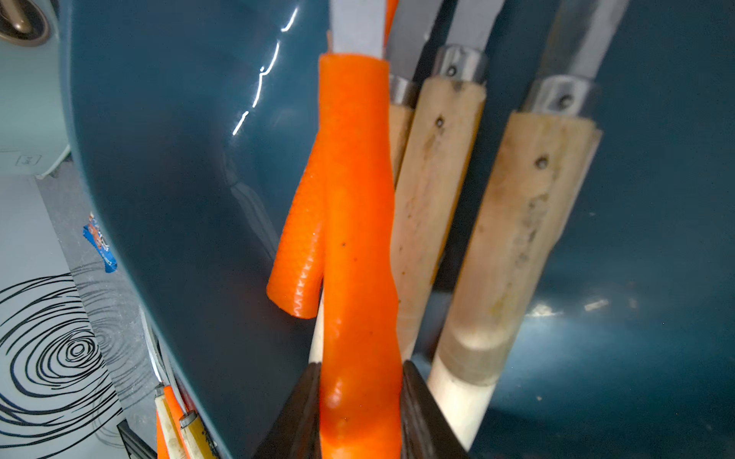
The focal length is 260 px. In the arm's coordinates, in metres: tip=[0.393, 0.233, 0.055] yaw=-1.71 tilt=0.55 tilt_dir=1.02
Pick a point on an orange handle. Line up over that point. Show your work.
Orange handle: pixel (361, 365)
Going straight down, the gripper lands at: (362, 375)
Gap right in the image ~ 0.006 m
Gap up in the image ~ 0.015 m
Image right, in the arm's axes = (cos(yaw), sin(yaw)) = (cos(-1.71), sin(-1.71)) = (-0.139, -0.990)
Image up, in the arm's axes = (-sin(yaw), cos(yaw)) = (0.990, -0.139)
Move = gap right * image right + gap up * image up = 0.006 * (-0.139, -0.990) + 0.015 * (0.990, -0.139) = (0.014, -0.008) m
Target = tip + move = (0.393, 0.233) + (0.014, -0.008) = (0.407, 0.225) m
Length of the move = sqrt(0.014**2 + (-0.008)**2) = 0.016 m
Lined up to begin with (within 0.02 m)? 0.016 < 0.02, so yes
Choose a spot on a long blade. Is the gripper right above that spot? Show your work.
Long blade: pixel (588, 20)
Going straight down, the gripper lands at: (362, 375)
Gap right in the image ~ 0.050 m
Gap up in the image ~ 0.103 m
Image right, in the arm's axes = (cos(yaw), sin(yaw)) = (cos(-1.71), sin(-1.71)) = (-0.139, -0.990)
Image up, in the arm's axes = (-sin(yaw), cos(yaw)) = (0.990, -0.139)
Move = gap right * image right + gap up * image up = 0.050 * (-0.139, -0.990) + 0.103 * (0.990, -0.139) = (0.095, -0.064) m
Target = tip + move = (0.393, 0.233) + (0.095, -0.064) = (0.488, 0.169) m
Length of the move = sqrt(0.095**2 + (-0.064)**2) = 0.115 m
Lined up (within 0.02 m)? 0.115 >= 0.02, so no
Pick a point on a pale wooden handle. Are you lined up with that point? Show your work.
Pale wooden handle: pixel (399, 113)
Going straight down, the gripper lands at: (362, 375)
Gap right in the image ~ 0.004 m
Gap up in the image ~ 0.086 m
Image right, in the arm's axes = (cos(yaw), sin(yaw)) = (cos(-1.71), sin(-1.71)) = (-0.139, -0.990)
Image up, in the arm's axes = (-sin(yaw), cos(yaw)) = (0.990, -0.139)
Move = gap right * image right + gap up * image up = 0.004 * (-0.139, -0.990) + 0.086 * (0.990, -0.139) = (0.085, -0.016) m
Target = tip + move = (0.393, 0.233) + (0.085, -0.016) = (0.478, 0.217) m
Length of the move = sqrt(0.085**2 + (-0.016)**2) = 0.086 m
Lined up (within 0.02 m)? 0.086 >= 0.02, so no
